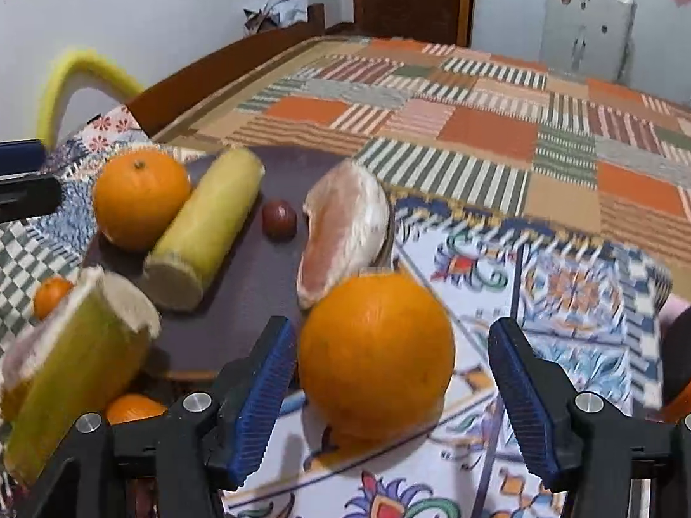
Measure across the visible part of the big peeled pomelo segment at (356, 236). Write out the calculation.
Real size ≈ 3.8 cm
Endpoints: (309, 233), (384, 239)
Apparent size = √((384 - 309)² + (239 - 233)²) = 75 px
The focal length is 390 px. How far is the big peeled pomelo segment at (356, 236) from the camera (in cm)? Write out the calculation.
Distance = focal length × real size / apparent size = 390 × 3.8 / 75 = 19.8 cm
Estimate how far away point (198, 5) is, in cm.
133.8
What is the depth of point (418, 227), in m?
0.244
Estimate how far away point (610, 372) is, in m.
0.162
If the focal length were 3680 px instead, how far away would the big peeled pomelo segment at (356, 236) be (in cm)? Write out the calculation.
Distance = focal length × real size / apparent size = 3680 × 3.8 / 75 = 186.5 cm
